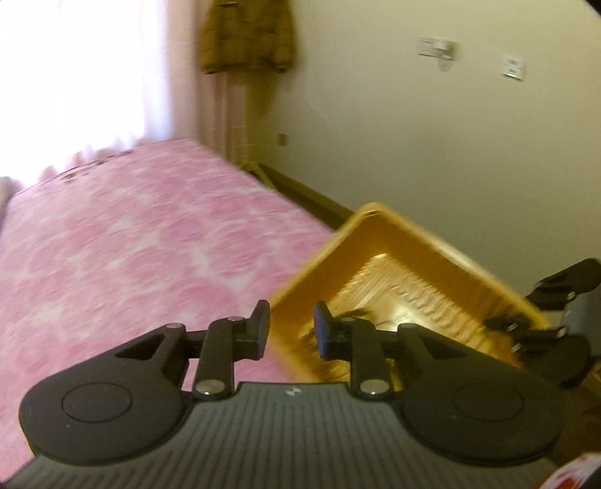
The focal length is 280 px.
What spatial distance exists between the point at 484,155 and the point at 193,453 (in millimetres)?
1210

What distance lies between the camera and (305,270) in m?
0.315

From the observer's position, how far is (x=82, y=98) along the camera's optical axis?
1.076m

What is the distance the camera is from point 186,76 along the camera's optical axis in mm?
1417

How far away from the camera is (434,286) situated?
301mm

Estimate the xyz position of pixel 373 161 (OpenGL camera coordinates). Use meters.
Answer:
(0.413, 0.396, -1.369)

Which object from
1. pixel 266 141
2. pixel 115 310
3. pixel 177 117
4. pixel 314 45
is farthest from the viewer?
pixel 266 141

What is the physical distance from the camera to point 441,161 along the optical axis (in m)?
1.065

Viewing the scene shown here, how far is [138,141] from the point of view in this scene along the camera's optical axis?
1451mm

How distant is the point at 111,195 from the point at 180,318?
56.1 centimetres

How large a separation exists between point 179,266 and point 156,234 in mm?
136

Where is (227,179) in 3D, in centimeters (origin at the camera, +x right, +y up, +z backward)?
(-17.8, 15.7, -72.7)

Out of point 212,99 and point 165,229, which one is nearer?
point 165,229

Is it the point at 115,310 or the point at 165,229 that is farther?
the point at 165,229

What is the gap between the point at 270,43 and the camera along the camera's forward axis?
1395 millimetres

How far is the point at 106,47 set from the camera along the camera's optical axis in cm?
101.7

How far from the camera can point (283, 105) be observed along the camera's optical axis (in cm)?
175.1

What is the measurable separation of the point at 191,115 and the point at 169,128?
16.6 centimetres

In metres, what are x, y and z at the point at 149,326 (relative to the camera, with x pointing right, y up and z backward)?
(-0.202, -0.123, -0.341)

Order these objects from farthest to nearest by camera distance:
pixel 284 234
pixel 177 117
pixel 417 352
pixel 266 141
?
1. pixel 266 141
2. pixel 177 117
3. pixel 284 234
4. pixel 417 352

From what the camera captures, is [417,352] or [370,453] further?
[417,352]

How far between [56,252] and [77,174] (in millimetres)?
545

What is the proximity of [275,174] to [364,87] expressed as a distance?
1.002m
